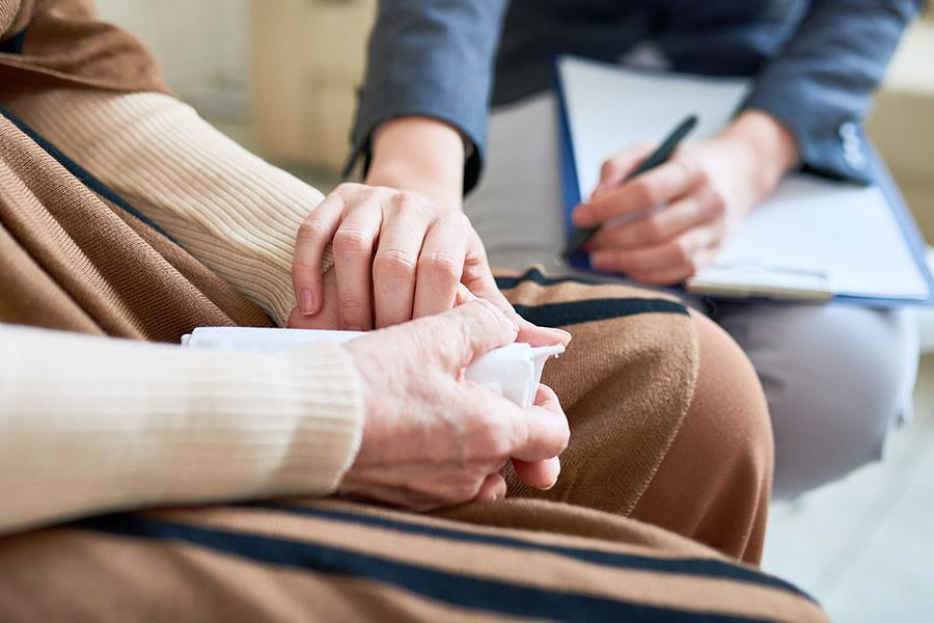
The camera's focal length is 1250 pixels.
Prompt: Which one is more in the foreground, the white tissue or the black pen at (x=639, y=170)?
Response: white tissue

